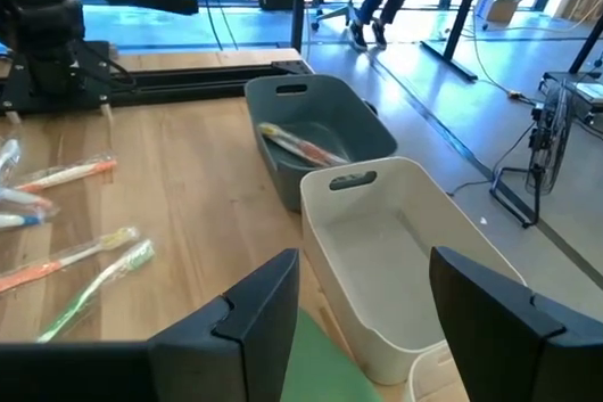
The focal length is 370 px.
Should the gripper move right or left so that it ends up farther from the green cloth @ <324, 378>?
Right
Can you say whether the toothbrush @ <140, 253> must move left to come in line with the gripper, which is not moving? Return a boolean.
False
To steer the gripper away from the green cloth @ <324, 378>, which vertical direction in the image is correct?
Up
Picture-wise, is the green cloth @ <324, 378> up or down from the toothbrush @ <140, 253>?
Down
